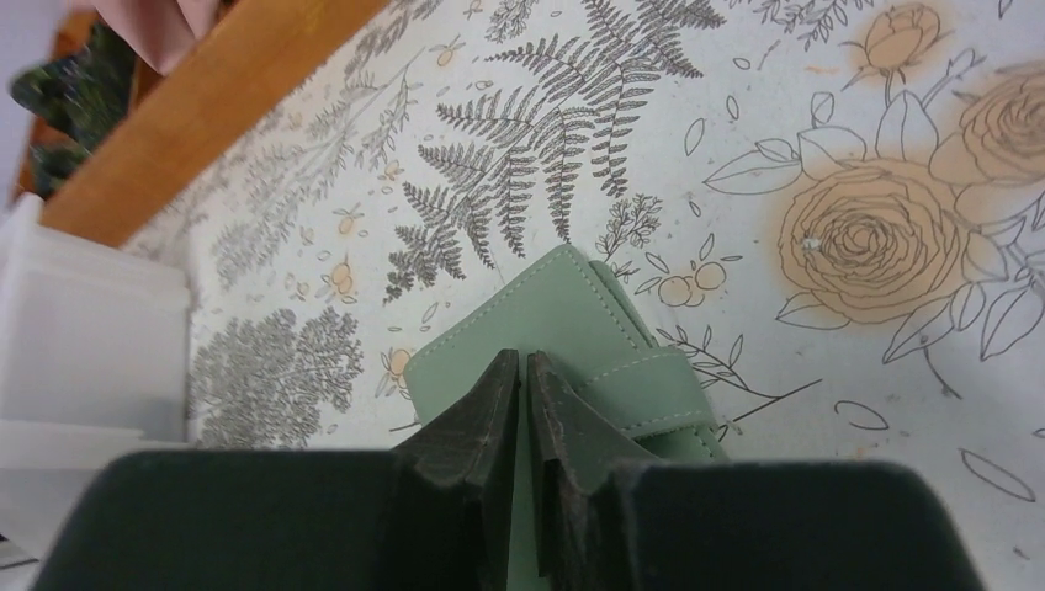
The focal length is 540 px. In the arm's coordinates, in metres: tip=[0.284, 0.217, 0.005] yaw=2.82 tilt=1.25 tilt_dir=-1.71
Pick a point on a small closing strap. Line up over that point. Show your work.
Small closing strap: pixel (643, 393)
Where the gripper would land: (554, 377)
Error right in the picture ≈ 0.033 m
Error up in the picture ≈ -0.011 m
Picture right, in the arm's axes = (cos(yaw), sin(yaw)) = (cos(2.82), sin(2.82)) = (-0.949, 0.316)
Picture up, in the arm's axes = (-sin(yaw), cos(yaw)) = (-0.316, -0.949)
Move = error right * picture right + error up * picture up = 0.033 * (-0.949, 0.316) + (-0.011) * (-0.316, -0.949) = (-0.028, 0.021) m
New position = tip + move = (0.284, 0.217) + (-0.028, 0.021) = (0.256, 0.238) m
Length of the move = sqrt((-0.028)^2 + 0.021^2) = 0.035 m
Lined up already (within 0.02 m)? 0.035 >= 0.02, so no
